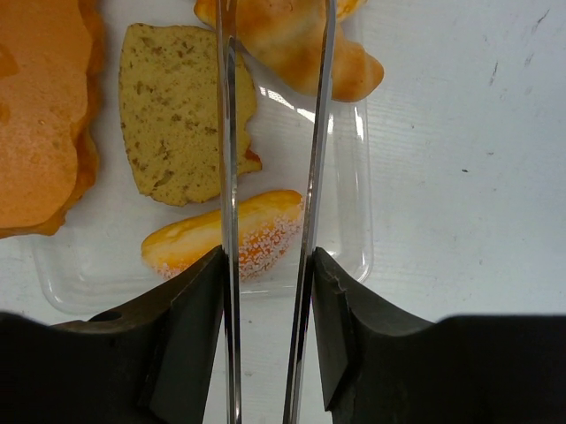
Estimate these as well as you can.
Suppose the image is a map with north at the bottom. Is the orange pastry at column 270, row 216 north of the golden croissant at column 279, row 31? yes
If fog creeps into the image from the bottom edge, which of the golden croissant at column 279, row 31 or the orange pastry at column 270, row 216 is swallowed first? the orange pastry
